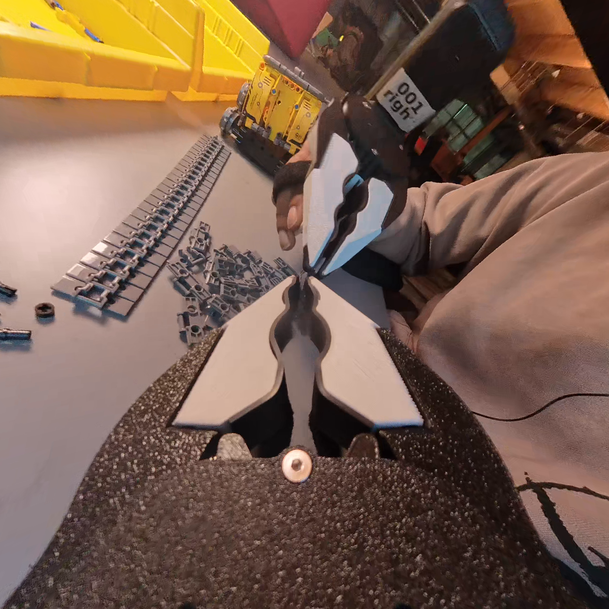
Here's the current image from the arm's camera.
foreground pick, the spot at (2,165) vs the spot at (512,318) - the spot at (2,165)
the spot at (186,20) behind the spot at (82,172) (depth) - 8 cm
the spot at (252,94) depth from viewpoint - 32 cm
